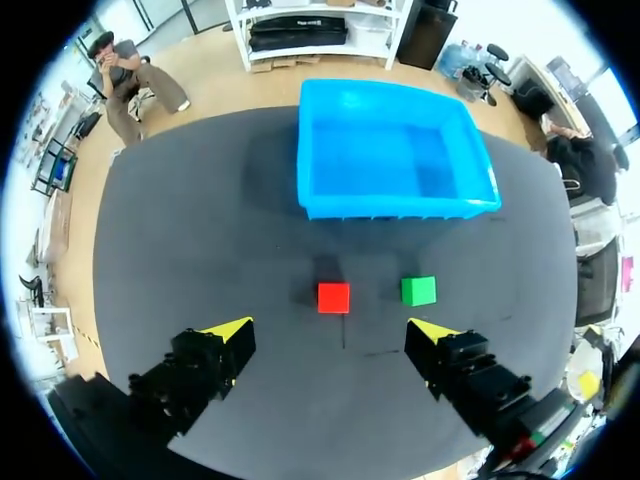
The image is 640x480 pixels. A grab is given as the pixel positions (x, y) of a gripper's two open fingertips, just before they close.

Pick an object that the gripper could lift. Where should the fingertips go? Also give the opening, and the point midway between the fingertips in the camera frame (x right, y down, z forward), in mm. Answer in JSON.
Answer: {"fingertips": [[308, 295], [355, 296]], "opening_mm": 50, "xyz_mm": [3, 55, 221]}

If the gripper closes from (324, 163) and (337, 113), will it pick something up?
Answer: No

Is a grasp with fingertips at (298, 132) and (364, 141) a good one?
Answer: Yes

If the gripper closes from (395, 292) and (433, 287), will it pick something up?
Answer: Yes

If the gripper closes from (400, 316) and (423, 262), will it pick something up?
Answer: Yes

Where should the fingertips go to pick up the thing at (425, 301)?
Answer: [[404, 271], [425, 307]]

